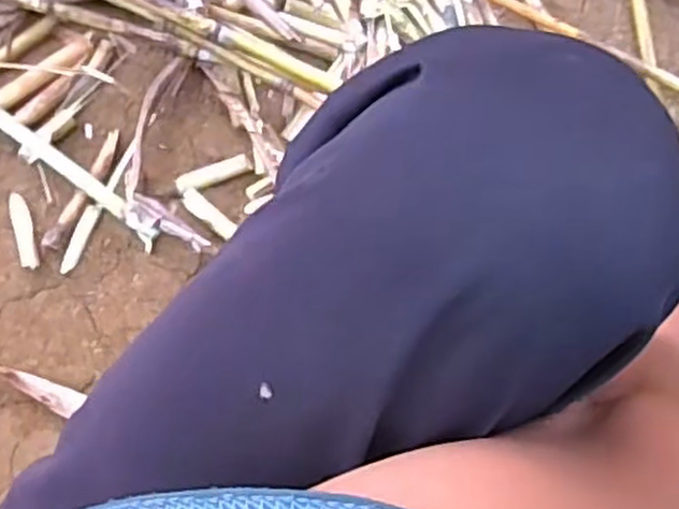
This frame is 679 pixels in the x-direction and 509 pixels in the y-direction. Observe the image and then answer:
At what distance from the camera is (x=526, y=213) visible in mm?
190

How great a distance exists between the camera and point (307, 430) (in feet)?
0.731

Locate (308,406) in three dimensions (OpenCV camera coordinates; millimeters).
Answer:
(-8, 42, 220)

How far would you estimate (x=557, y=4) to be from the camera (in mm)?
721

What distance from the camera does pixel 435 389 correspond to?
0.206 metres

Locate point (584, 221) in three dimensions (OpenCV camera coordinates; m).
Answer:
(0.062, -0.009, 0.192)

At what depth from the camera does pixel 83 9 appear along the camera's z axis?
0.668m

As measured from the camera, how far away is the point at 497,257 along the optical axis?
192 mm

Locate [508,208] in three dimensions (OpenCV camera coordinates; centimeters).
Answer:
(4.2, -1.2, 19.1)

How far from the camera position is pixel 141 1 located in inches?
25.25

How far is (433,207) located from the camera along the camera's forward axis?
19.9cm

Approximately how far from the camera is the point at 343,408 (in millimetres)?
215
